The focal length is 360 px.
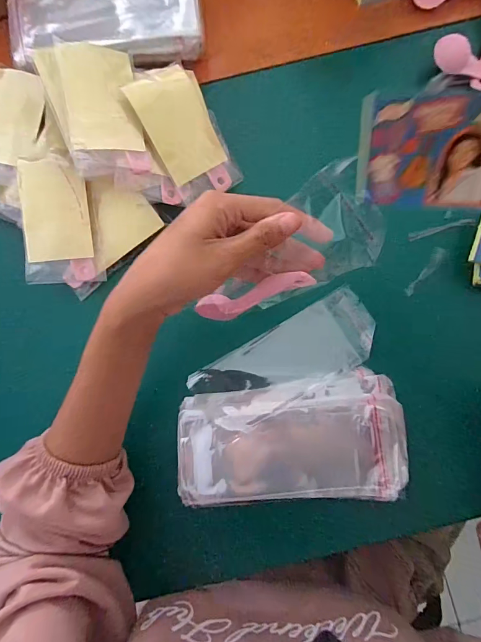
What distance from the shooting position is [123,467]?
293 millimetres

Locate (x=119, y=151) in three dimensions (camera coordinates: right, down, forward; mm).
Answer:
(-107, -151, 317)

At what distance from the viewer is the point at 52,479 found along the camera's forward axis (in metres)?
0.25

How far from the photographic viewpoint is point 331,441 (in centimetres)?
31.7

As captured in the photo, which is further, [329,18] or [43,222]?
[329,18]

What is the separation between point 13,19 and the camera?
1.154ft

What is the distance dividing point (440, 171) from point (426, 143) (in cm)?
1.8

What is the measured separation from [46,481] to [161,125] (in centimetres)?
30.3

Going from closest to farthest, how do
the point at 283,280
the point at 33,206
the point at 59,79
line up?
the point at 283,280 < the point at 59,79 < the point at 33,206

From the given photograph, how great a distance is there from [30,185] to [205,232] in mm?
224

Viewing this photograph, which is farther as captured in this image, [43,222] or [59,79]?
[43,222]

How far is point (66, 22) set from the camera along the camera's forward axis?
0.36 metres

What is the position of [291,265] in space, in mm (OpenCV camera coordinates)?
(37, -40, 258)

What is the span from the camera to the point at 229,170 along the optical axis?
357 millimetres

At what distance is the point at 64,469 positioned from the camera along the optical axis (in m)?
0.25

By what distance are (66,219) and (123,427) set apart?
0.20 meters

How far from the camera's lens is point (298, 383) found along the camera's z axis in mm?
338

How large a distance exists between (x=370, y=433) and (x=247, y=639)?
188 millimetres

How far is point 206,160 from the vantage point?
0.34 m

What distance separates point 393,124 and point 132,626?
375 mm

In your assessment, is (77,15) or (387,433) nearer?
(387,433)

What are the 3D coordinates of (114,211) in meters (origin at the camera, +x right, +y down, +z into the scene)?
(-0.120, -0.103, 0.339)

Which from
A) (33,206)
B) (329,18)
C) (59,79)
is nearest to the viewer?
(59,79)
